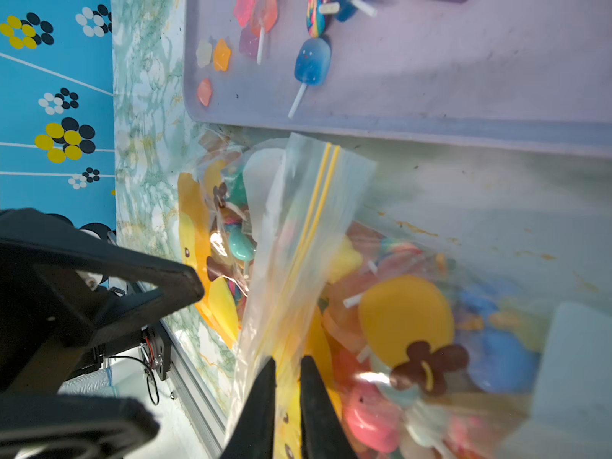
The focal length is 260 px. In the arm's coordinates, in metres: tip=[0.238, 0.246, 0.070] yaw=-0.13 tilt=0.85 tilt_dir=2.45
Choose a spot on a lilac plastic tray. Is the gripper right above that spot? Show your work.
Lilac plastic tray: pixel (514, 74)
Where the gripper would land: (291, 364)
Gap right in the image ≈ 0.058 m
Gap up in the image ≈ 0.100 m
Image right, in the arm's axes = (cos(yaw), sin(yaw)) = (cos(-0.13), sin(-0.13)) = (0.992, -0.130)
Image up, in the arm's axes = (-sin(yaw), cos(yaw)) = (0.130, 0.992)
Move = gap right · image right + gap up · image up = 0.058 · (0.992, -0.130) + 0.100 · (0.130, 0.992) = (0.071, 0.092) m
New position = tip + move = (0.238, 0.246) + (0.071, 0.092) = (0.309, 0.338) m
Distance to move = √(0.071² + 0.092²) = 0.116 m
Lined up (within 0.02 m)? 0.116 ≥ 0.02, so no
